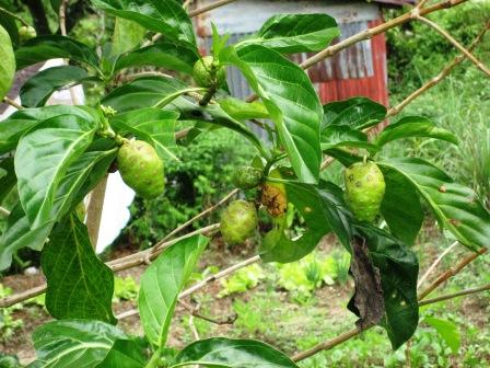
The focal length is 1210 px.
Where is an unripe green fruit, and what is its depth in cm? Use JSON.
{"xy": [364, 190], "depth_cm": 133.1}
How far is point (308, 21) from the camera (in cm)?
139.1
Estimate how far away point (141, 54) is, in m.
1.44
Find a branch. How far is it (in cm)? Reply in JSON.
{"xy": [421, 296], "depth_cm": 174.0}
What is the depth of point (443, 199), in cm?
138.8
